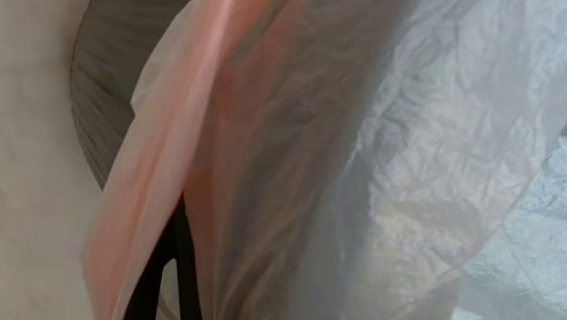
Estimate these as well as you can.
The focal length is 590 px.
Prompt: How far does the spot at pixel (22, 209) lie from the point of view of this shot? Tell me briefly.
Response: Estimated at 0.381 m.

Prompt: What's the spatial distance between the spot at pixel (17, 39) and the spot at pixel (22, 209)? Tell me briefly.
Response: Best guess: 0.114 m.

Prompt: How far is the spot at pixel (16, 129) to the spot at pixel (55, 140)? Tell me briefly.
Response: Roughly 0.028 m.

